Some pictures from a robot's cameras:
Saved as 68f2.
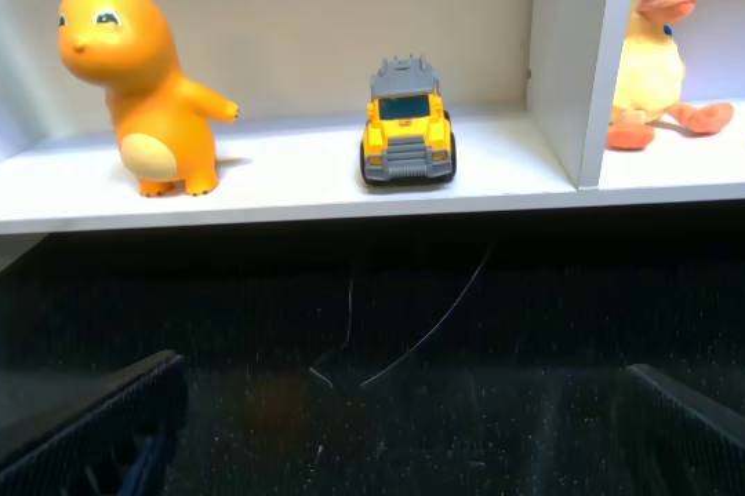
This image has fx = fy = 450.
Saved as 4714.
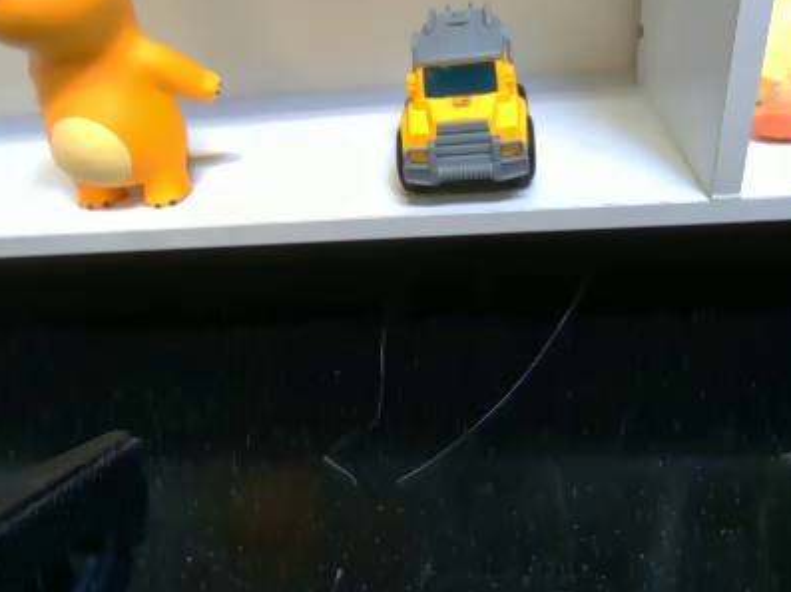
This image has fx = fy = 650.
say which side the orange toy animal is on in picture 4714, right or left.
left

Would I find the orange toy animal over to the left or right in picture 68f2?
left

